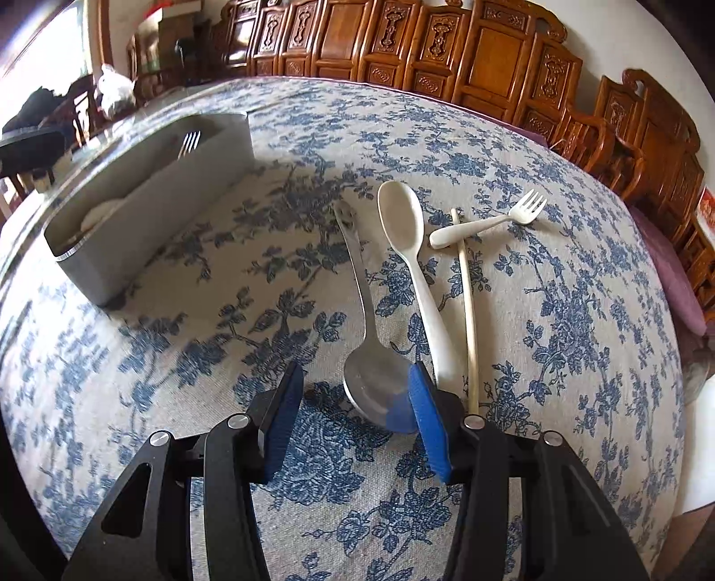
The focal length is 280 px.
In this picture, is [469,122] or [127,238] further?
[469,122]

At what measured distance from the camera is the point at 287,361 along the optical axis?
13.4cm

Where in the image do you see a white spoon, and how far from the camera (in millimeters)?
(402, 228), 185 millimeters

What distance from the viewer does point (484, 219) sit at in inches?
7.89

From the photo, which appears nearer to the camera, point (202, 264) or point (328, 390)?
point (328, 390)

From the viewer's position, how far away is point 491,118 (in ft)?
2.648

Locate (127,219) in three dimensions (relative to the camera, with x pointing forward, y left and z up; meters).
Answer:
(0.130, 0.152, 0.055)

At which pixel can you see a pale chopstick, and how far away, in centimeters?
[467, 290], 16.3 centimeters

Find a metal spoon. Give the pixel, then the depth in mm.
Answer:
(375, 384), 129 mm

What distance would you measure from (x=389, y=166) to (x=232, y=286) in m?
0.192

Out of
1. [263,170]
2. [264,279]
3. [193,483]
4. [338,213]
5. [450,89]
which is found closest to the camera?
[193,483]

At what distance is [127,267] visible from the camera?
0.474 ft

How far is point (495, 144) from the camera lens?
337 mm

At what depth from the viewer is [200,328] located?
0.459ft

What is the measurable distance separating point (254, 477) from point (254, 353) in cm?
7.8

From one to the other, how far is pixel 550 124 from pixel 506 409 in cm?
120.1

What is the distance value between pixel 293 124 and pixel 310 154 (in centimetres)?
10.8

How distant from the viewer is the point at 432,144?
0.983 feet

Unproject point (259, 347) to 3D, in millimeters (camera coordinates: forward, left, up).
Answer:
(138, 51, -24)

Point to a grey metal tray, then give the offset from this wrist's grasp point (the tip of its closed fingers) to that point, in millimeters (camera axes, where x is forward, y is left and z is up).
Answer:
[187, 178], offset (38, 130, 131)

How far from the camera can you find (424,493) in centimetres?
10.1

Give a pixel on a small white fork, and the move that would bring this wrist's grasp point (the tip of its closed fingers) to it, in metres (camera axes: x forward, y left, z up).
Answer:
[487,221], offset (0.068, -0.105, 0.101)
